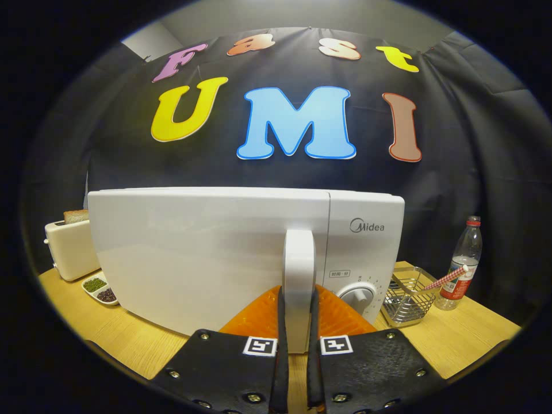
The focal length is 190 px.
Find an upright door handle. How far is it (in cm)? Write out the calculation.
Position in the image: (299, 270)
Opposite edges: (282, 290), (312, 292)
Size in the image = sqrt((312 - 282)^2 + (292 - 290)^2) = 30 px
Actual size ≈ 2.0 cm
Distance = focal length * actual size / size in the image = 190 * 2.0 / 30 = 12.7 cm
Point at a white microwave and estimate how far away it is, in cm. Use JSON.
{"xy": [224, 253], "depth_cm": 14.2}
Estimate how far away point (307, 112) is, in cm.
49.0
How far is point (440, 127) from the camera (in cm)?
49.8
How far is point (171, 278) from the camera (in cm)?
14.3
